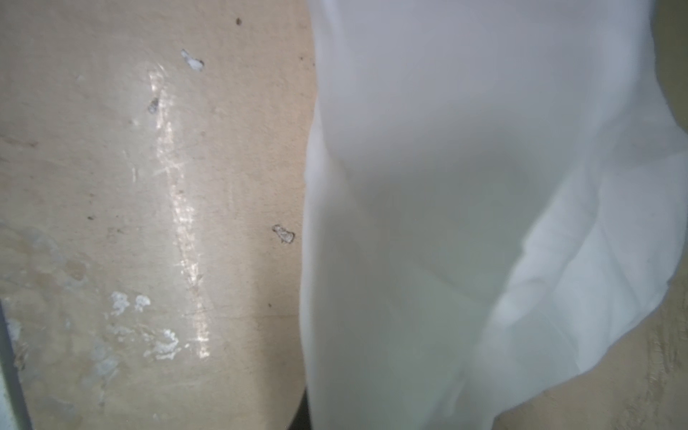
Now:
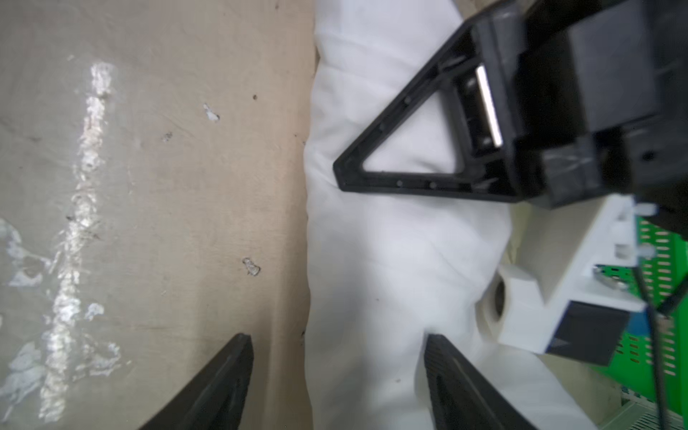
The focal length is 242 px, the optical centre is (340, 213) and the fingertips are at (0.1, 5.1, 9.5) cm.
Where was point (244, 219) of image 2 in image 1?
[263, 181]
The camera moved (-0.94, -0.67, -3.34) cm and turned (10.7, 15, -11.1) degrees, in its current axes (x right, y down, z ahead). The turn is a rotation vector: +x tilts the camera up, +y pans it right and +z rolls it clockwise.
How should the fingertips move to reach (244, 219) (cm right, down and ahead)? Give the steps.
Match in image 1: (263, 181)
Lens distortion: small
With the camera's turn undone = (263, 181) rotated by (-10.7, -15, 11.1) degrees = (191, 203)
Shift in x = 191 − 244 = -53 px
Pixels from centre = 191 − 340 = -149 px
Depth = (focal length × move right − pixels from centre × move ahead) / shift = (242 × (-0.94) − (-149) × (-3.34)) / (-53) = (-227.48 − 497.66) / (-53) = -725.14 / (-53) = 13.7 cm
Right of the camera = (x − centre x) × depth / focal length = (244 − 340) × 13.7 / 242 = -5.4 cm
Down from the camera = (y − centre y) × depth / focal length = (219 − 213) × 13.7 / 242 = 0.3 cm
From the fingertips = (right, down, depth) − fingertips = (-5.4, 0.3, 13.7) − (0.1, 5.1, 9.5) = (-5.5, -4.8, 4.2) cm
If I closed now, would that point be between the fingertips? no
